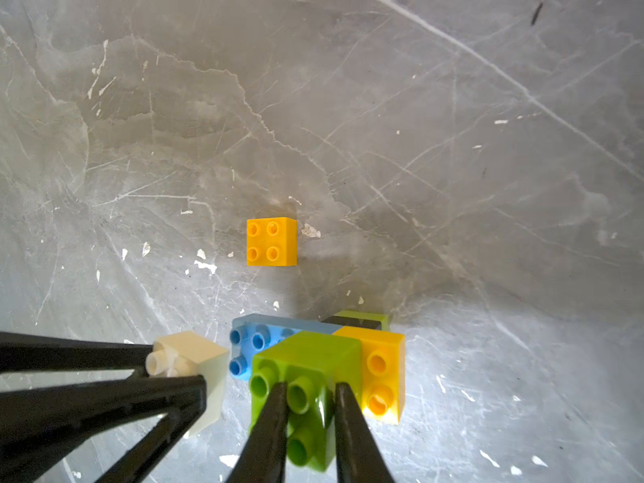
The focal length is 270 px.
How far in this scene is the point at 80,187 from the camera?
0.250 m

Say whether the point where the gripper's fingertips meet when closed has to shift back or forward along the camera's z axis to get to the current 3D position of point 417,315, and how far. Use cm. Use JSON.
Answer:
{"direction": "forward", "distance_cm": 6.9}

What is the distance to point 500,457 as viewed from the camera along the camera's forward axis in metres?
0.151

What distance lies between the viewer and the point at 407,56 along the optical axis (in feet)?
0.555

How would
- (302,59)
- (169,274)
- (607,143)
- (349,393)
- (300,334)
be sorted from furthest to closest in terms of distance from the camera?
(169,274) > (302,59) > (607,143) > (300,334) > (349,393)

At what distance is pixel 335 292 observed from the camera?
17.8 cm

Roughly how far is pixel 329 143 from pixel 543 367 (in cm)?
16.8

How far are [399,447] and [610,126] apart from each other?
197 millimetres

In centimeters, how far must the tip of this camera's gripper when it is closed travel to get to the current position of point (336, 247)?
9.7

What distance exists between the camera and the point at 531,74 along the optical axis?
0.151 m

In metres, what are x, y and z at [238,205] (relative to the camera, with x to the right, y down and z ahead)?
(-0.063, -0.026, 0.200)

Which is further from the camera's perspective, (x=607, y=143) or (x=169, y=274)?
(x=169, y=274)

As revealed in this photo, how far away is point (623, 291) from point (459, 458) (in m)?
0.117

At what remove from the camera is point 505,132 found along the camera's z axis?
15.4 centimetres

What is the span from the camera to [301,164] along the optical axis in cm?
18.7

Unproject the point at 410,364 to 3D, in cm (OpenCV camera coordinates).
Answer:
(5.3, 6.9, 16.4)

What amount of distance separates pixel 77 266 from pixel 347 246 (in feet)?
0.877

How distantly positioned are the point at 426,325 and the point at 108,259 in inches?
10.70

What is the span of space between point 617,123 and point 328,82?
0.507ft

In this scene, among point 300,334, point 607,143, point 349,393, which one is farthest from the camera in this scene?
point 607,143

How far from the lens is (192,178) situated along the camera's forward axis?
0.698 feet

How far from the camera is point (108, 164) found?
240 millimetres

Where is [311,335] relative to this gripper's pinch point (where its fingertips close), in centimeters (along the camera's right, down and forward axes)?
(0.0, -1.4, 2.0)

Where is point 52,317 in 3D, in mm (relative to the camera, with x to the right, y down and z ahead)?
(-276, 73, 261)

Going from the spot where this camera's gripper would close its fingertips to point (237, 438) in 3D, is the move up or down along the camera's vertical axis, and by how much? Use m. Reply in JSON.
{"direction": "down", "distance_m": 0.086}

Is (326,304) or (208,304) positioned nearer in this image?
(326,304)

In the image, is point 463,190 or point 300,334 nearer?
point 300,334
